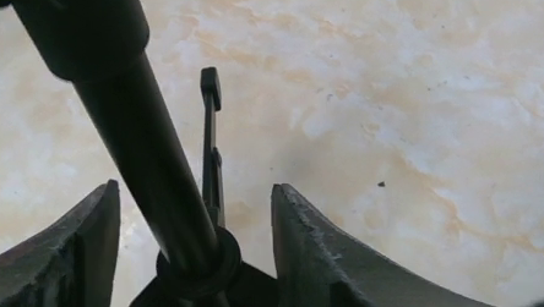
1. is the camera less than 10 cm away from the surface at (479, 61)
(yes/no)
No.
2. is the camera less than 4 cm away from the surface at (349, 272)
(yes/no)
No.
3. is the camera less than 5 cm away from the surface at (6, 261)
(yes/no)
No.
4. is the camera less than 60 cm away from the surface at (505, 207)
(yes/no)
Yes.
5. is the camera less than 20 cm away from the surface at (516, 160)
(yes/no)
No.
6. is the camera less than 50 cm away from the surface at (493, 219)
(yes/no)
Yes.
